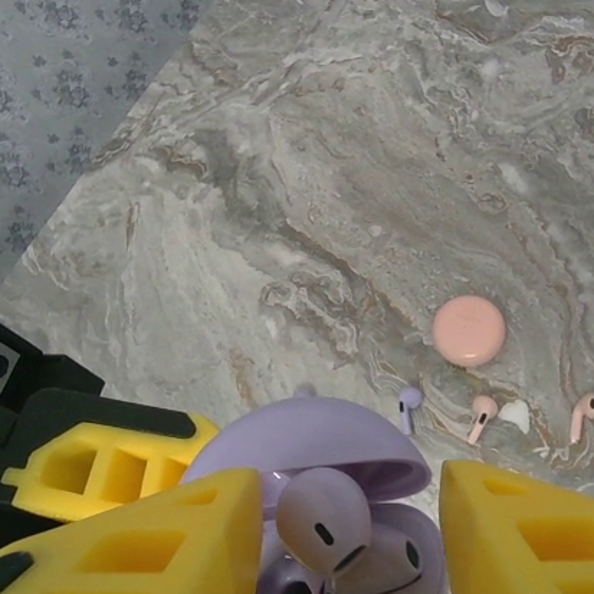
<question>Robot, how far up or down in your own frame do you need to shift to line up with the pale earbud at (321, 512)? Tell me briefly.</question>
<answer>That's 0.004 meters down, gripper frame.</answer>
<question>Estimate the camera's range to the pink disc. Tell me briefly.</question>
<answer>It's roughly 0.380 meters from the lens.</answer>
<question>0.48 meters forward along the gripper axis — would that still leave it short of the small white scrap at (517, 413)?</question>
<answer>no</answer>
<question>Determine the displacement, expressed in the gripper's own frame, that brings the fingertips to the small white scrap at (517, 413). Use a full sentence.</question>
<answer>You'd move 0.113 meters to the right, 0.165 meters down and 0.224 meters forward.</answer>
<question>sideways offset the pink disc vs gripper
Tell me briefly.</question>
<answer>0.084 meters to the right, roughly.</answer>
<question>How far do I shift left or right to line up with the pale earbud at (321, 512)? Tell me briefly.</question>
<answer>Maybe 0.005 meters to the left.</answer>
